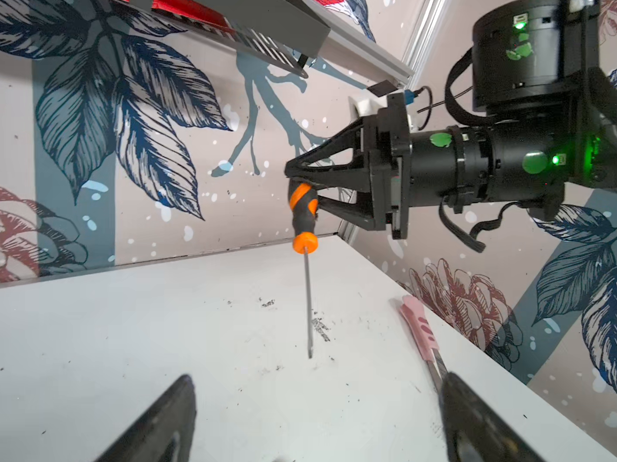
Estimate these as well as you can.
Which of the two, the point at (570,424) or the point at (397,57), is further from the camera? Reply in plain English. Between the point at (570,424) and the point at (397,57), the one lying at greater depth is the point at (397,57).
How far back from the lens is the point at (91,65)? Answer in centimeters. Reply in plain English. The range from the camera to the point at (91,65) is 35.1cm.
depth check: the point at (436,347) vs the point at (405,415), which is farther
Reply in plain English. In this photo, of the point at (436,347) and the point at (405,415), the more distant one is the point at (436,347).
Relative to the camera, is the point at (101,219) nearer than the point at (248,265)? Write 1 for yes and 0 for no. 1
